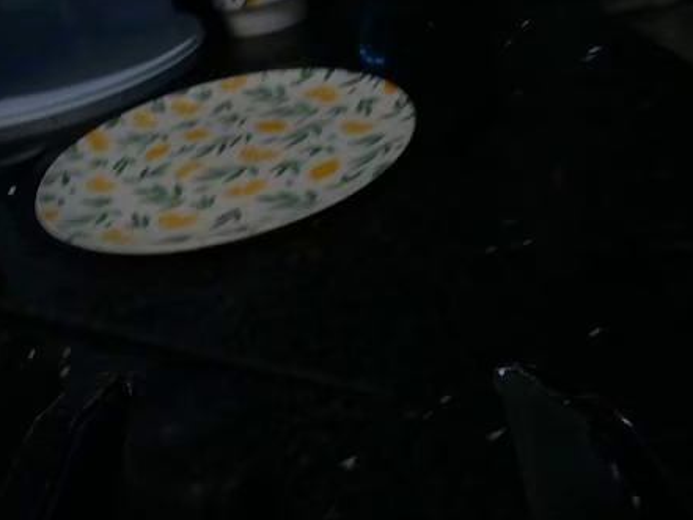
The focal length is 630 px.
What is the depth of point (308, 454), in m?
0.172
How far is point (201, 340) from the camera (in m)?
0.222
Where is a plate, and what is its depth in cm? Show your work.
Location: (220, 161)
Opposite edges: (39, 216), (412, 104)
Apparent size = √((412 − 39)² + (216 − 104)²) = 389 px
Real size ≈ 19.8 cm
Depth = focal length × real size ÷ apparent size = 630 × 19.8 ÷ 389 = 32.1 cm
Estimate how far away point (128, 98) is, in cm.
45.2
